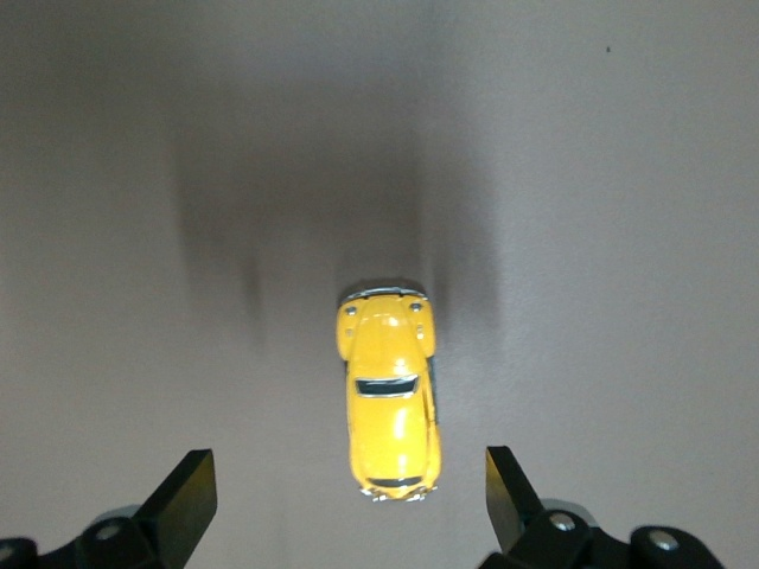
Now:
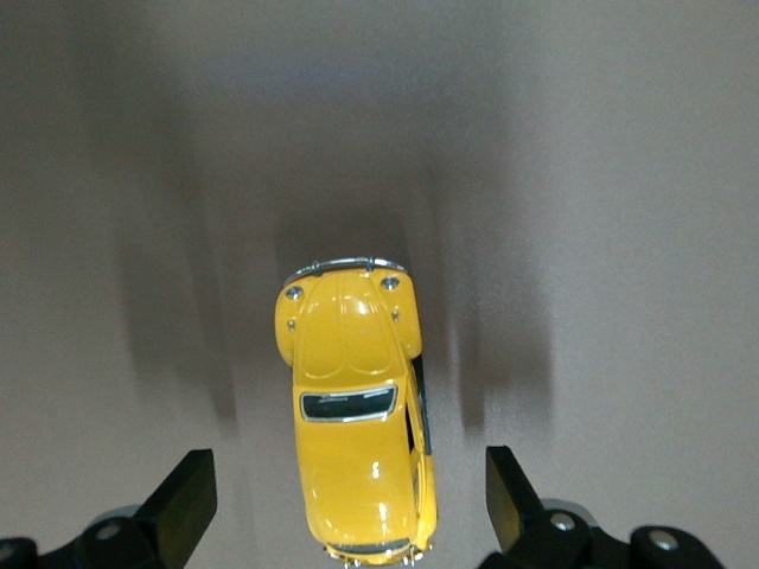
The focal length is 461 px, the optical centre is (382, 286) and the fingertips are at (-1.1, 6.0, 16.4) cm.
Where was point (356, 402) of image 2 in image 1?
[391, 385]
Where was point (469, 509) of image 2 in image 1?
[463, 464]
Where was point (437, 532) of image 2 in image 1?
[440, 478]
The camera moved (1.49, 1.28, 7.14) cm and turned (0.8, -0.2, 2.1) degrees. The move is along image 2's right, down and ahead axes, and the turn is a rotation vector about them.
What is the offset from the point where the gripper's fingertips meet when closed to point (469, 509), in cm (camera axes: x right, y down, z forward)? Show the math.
Match in image 1: (463, 464)
Lens distortion: small
Corrected for the turn = (463, 464) rotated by (-0.8, 0.2, -2.1) degrees = (472, 468)
Parallax in y = 468 - 509 = -41 px
Pixels from centre = 468 - 286 = 182 px
Depth = (focal length * move down - pixels from centre * move ahead) / parallax = (461 * 1.28 - 182 * 7.14) / (-41) = (590.08 - 1299.48) / (-41) = -709.4 / (-41) = 17.3 cm
Right of the camera = (x - centre x) * depth / focal length = (469 - 382) * 17.3 / 461 = 3.3 cm
Down from the camera = (y - centre y) * depth / focal length = (509 - 286) * 17.3 / 461 = 8.4 cm
Offset = (right, down, depth) - fingertips = (3.3, 8.4, 17.3) - (-1.1, 6.0, 16.4) = (4.4, 2.4, 0.9) cm
Between the fingers? no
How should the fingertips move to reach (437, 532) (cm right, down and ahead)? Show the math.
Match in image 1: (440, 478)
Lens distortion: small
Corrected for the turn = (440, 478) rotated by (-0.8, 0.2, -2.1) degrees = (449, 483)
Parallax in y = 483 - 532 = -49 px
Pixels from centre = 483 - 286 = 197 px
Depth = (focal length * move down - pixels from centre * move ahead) / parallax = (461 * 1.28 - 197 * 7.14) / (-49) = (590.08 - 1406.58) / (-49) = -816.5 / (-49) = 16.7 cm
Right of the camera = (x - centre x) * depth / focal length = (437 - 382) * 16.7 / 461 = 2.0 cm
Down from the camera = (y - centre y) * depth / focal length = (532 - 286) * 16.7 / 461 = 8.9 cm
Offset = (right, down, depth) - fingertips = (2.0, 8.9, 16.7) - (-1.1, 6.0, 16.4) = (3.1, 2.9, 0.3) cm
Between the fingers? no
